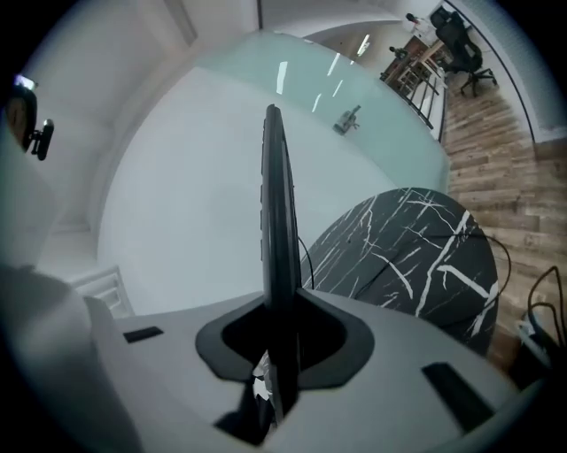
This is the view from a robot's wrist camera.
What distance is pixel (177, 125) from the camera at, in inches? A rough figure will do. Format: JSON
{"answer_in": 27}

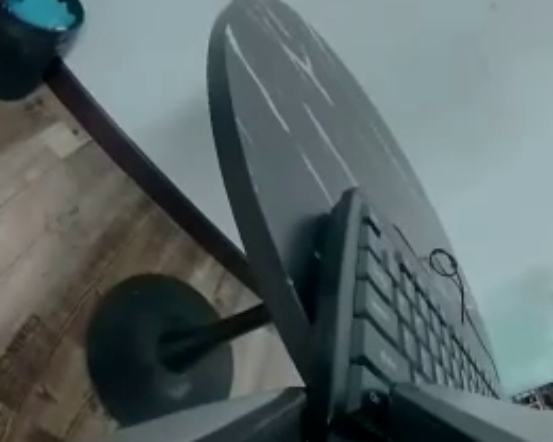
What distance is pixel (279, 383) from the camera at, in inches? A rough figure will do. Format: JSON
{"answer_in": 43}

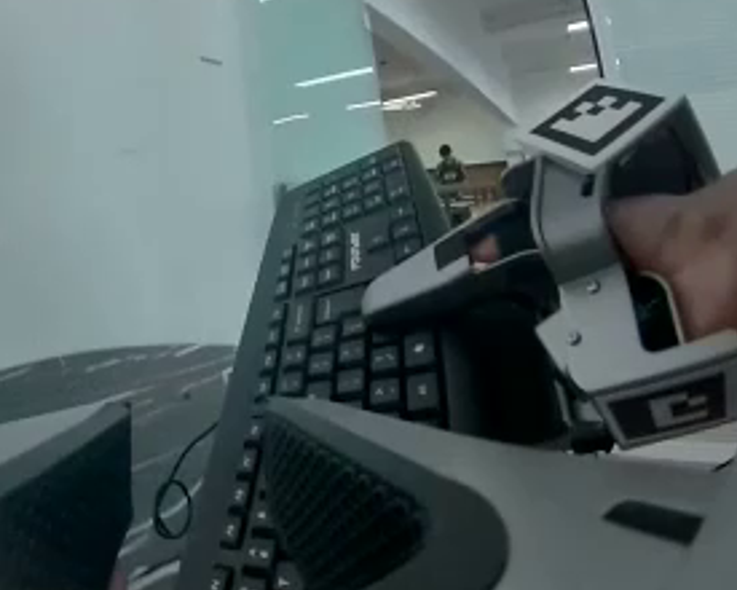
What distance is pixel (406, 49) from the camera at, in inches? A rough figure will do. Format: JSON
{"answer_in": 130}

